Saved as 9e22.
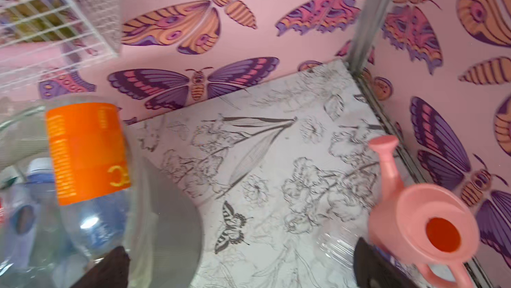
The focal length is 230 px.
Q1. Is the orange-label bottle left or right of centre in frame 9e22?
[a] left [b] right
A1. a

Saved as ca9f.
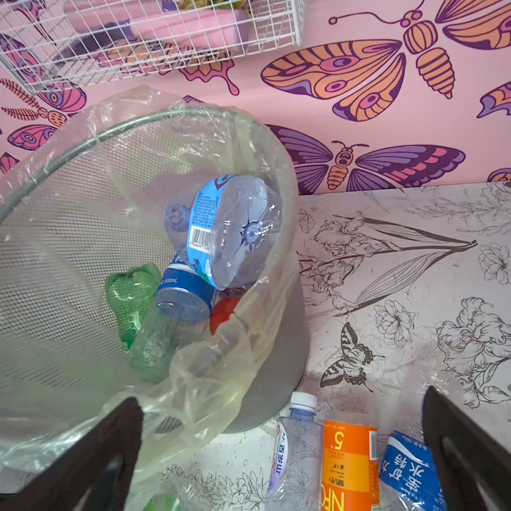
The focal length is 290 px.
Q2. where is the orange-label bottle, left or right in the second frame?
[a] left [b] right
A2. b

